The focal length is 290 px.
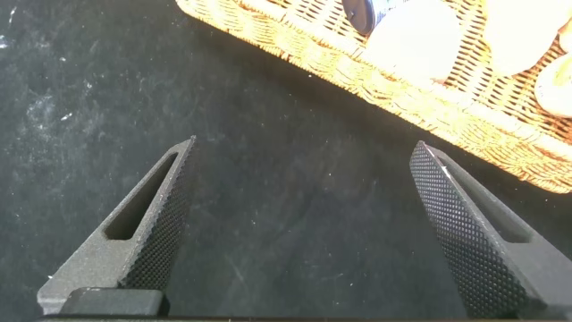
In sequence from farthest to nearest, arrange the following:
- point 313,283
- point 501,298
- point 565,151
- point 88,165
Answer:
point 88,165
point 313,283
point 565,151
point 501,298

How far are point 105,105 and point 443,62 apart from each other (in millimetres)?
290

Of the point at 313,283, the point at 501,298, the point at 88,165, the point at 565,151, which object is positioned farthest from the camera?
the point at 88,165

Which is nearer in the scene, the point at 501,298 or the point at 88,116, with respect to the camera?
the point at 501,298

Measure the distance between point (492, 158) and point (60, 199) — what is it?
37.6 cm

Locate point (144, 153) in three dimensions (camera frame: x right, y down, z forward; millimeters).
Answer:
(-126, -10, 261)

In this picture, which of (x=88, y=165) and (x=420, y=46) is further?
(x=88, y=165)

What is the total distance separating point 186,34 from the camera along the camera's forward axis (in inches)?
10.75

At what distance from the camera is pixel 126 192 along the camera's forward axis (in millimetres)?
257

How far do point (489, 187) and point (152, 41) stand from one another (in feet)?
1.080

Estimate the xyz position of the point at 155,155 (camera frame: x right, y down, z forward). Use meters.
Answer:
(-0.115, -0.008, 0.260)

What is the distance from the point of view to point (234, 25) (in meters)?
0.251

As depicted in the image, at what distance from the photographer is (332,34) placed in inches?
7.60

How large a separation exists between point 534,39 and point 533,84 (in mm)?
49

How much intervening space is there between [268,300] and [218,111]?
0.553 ft

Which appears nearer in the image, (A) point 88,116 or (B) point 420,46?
(B) point 420,46

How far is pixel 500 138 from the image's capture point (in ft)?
0.654

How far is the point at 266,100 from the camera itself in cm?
26.1

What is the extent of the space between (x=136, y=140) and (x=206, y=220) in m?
0.098

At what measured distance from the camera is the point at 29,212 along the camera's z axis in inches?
10.23

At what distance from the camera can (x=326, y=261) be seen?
0.240 meters

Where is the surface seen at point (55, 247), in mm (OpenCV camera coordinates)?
(-203, 74, 255)

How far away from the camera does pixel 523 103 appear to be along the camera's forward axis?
0.244 meters
